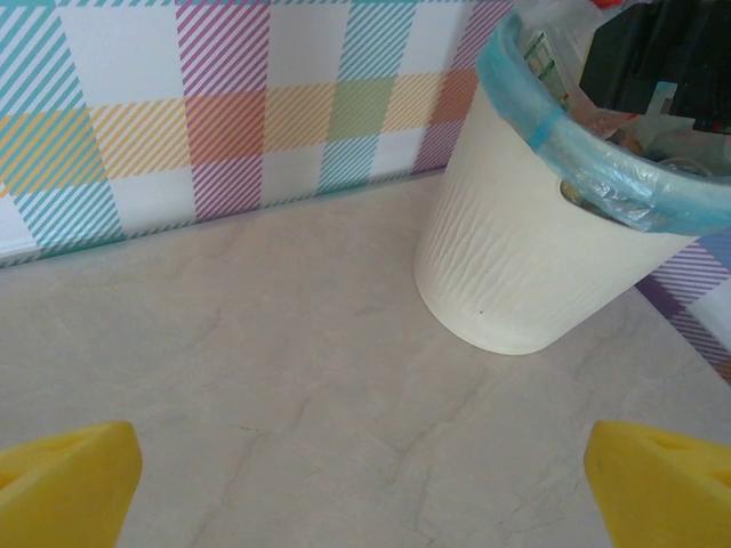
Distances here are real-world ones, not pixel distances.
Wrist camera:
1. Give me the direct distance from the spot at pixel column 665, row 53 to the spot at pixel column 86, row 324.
53.2 centimeters
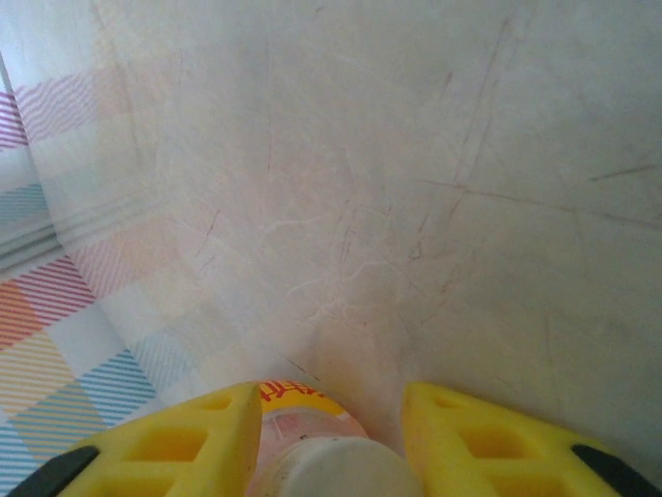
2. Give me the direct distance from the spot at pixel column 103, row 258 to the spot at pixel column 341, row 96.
34.0 centimeters
